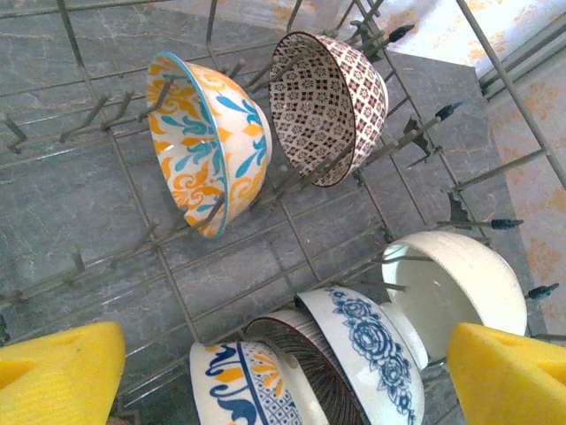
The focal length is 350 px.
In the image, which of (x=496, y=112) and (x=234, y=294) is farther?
(x=496, y=112)

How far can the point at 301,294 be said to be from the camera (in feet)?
0.77

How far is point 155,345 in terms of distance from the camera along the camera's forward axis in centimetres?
27.2

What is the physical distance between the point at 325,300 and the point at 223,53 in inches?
11.33

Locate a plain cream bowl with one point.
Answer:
(451, 287)

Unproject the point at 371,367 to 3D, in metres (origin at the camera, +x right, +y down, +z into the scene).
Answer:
(0.046, 0.084, 0.185)

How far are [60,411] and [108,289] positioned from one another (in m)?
0.23

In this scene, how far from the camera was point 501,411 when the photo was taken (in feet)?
0.24

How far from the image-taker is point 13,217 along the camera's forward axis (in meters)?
0.27

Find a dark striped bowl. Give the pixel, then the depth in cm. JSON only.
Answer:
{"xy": [296, 350], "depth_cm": 21.6}

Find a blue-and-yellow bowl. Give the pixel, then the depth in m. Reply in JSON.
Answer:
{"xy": [240, 385], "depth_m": 0.176}

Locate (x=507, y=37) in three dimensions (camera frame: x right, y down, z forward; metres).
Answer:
(0.294, -0.229, 0.457)

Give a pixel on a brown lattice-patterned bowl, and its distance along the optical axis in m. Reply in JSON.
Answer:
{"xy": [327, 106], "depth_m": 0.313}

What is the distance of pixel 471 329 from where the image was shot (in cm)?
8.5

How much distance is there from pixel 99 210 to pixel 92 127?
68 millimetres

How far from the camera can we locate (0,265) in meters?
0.25

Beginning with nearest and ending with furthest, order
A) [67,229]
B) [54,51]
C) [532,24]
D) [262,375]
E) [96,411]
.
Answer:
1. [96,411]
2. [262,375]
3. [67,229]
4. [54,51]
5. [532,24]

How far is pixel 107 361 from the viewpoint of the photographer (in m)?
0.09

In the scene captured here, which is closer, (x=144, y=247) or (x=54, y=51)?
(x=144, y=247)

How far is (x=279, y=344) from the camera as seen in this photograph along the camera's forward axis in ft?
0.72

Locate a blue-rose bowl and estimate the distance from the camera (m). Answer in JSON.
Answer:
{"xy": [367, 350], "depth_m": 0.189}

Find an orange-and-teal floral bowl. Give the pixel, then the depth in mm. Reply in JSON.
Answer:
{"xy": [208, 142], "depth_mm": 278}

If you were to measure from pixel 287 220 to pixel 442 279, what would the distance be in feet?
0.48
